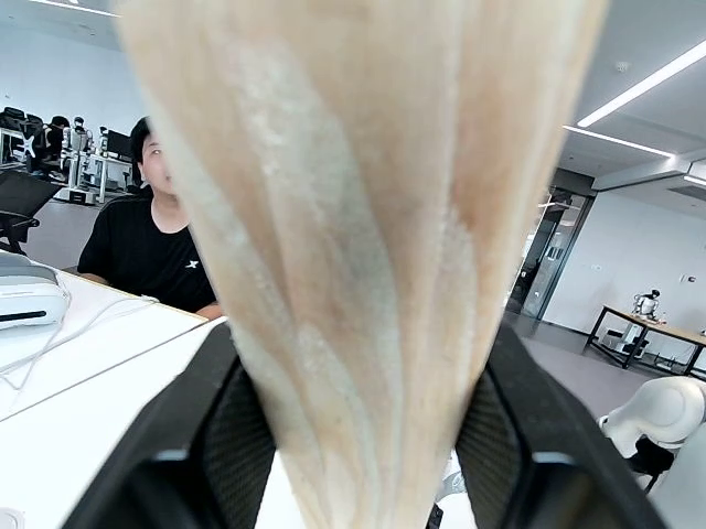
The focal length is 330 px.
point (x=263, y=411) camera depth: 2.7 in
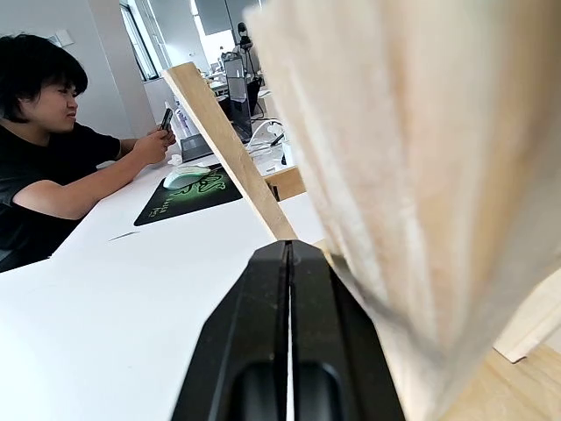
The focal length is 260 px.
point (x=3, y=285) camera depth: 18.4 in
